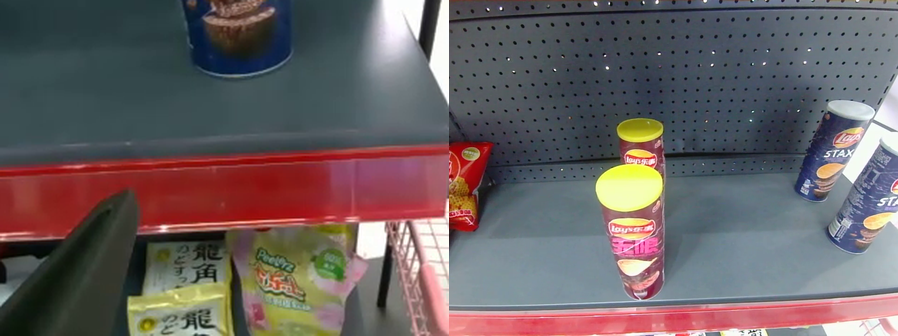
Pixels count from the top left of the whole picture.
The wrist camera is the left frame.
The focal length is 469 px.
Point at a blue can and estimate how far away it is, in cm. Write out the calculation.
Pixel: (234, 16)
Endpoints: (186, 21), (291, 21)
Span in the image = 291 - 186 = 105 px
True span ≈ 5.9 cm
Distance from the camera = focal length * true span / span in the image = 469 * 5.9 / 105 = 26.4 cm
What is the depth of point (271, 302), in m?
0.54
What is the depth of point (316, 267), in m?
0.51
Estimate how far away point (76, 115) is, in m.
0.26
